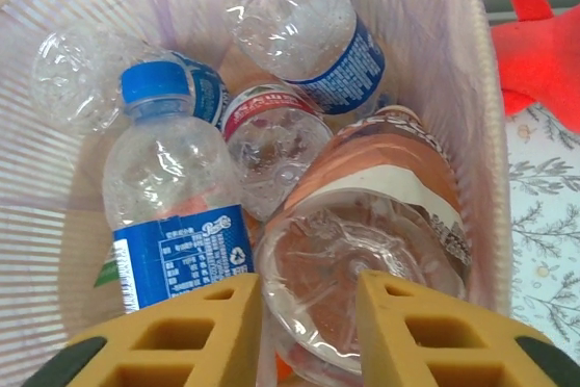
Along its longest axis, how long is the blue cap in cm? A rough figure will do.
Approximately 3 centimeters

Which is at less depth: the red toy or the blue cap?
The blue cap

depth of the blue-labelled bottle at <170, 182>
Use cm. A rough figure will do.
Approximately 17 centimeters

